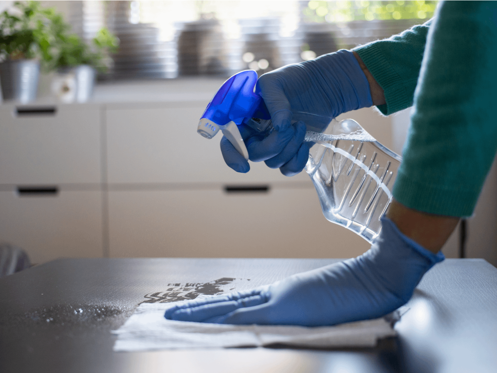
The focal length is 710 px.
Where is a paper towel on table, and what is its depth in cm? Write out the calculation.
Position in the image: (231, 335)
Endpoints: (112, 330), (394, 333)
Apparent span = √((394 − 112)² + (333 − 330)²) = 282 px
Physical span ≈ 21.5 cm
Depth = focal length × physical span ÷ apparent span = 710 × 21.5 ÷ 282 = 54.1 cm
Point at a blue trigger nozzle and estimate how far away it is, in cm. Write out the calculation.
Position in the image: (233, 108)
Endpoints: (209, 138), (255, 71)
Apparent span = √((255 − 209)² + (138 − 71)²) = 81 px
Physical span ≈ 7.7 cm
Depth = focal length × physical span ÷ apparent span = 710 × 7.7 ÷ 81 = 67.5 cm
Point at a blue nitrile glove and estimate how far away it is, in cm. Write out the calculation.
Position in the image: (325, 288)
Endpoints: (166, 317), (442, 259)
Apparent span = √((442 − 166)² + (317 − 259)²) = 282 px
Physical span ≈ 22.3 cm
Depth = focal length × physical span ÷ apparent span = 710 × 22.3 ÷ 282 = 56.1 cm
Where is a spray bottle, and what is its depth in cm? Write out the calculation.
Position in the image: (329, 159)
Endpoints: (217, 93), (390, 200)
Apparent span = √((390 − 217)² + (200 − 93)²) = 203 px
Physical span ≈ 21.3 cm
Depth = focal length × physical span ÷ apparent span = 710 × 21.3 ÷ 203 = 74.5 cm
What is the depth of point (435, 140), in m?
0.544
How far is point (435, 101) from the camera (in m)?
0.549
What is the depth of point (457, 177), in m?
0.540
